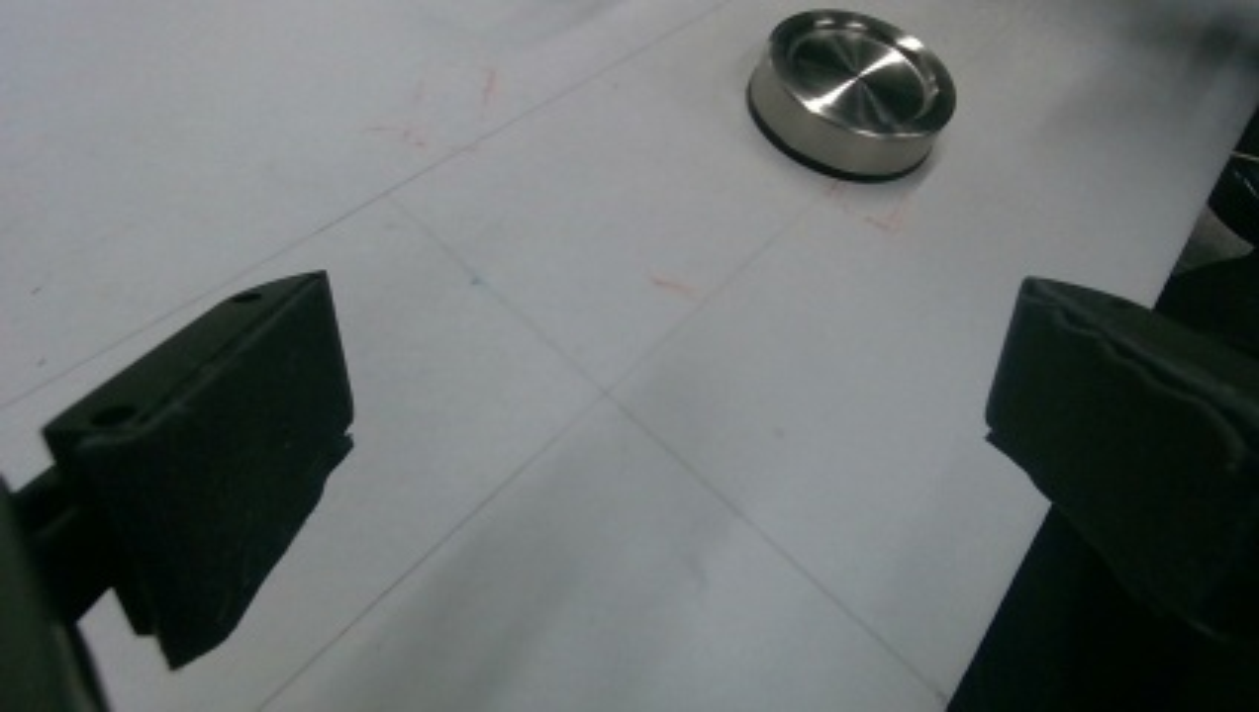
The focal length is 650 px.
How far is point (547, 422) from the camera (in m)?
0.165
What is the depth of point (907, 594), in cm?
15.8
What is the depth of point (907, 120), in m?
0.223
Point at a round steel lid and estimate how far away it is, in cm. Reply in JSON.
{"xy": [850, 87], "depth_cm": 22.7}
